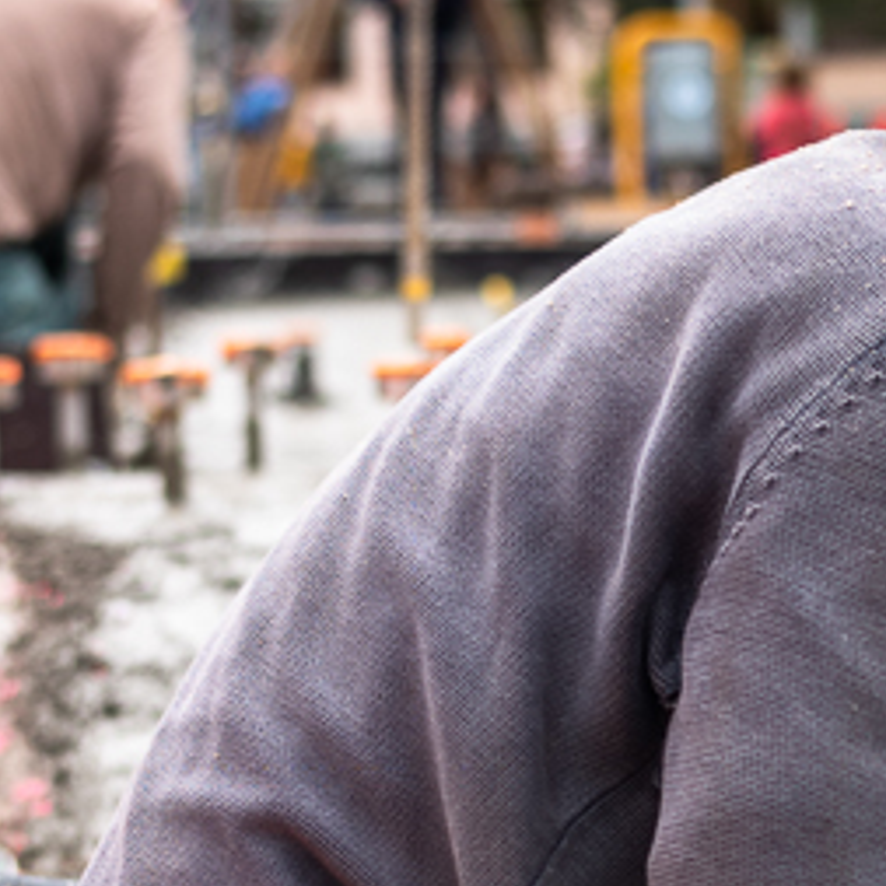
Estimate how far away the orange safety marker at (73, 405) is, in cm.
558.6
